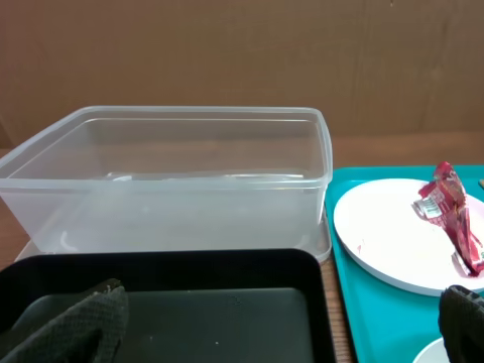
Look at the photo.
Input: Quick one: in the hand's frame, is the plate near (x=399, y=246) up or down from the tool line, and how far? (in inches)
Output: You'd move 5.6 inches down.
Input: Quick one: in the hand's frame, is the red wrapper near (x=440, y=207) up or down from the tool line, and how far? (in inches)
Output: The gripper should go 4.6 inches down.
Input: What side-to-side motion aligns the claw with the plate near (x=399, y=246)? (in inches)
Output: About 4.8 inches to the right, I think.
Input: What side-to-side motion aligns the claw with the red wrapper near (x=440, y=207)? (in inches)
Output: About 6.9 inches to the right, I think.
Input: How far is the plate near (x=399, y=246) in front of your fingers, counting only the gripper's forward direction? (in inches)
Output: Roughly 8.3 inches ahead of the tips.
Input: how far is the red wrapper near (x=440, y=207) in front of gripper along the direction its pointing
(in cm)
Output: Around 25.1 centimetres to go.
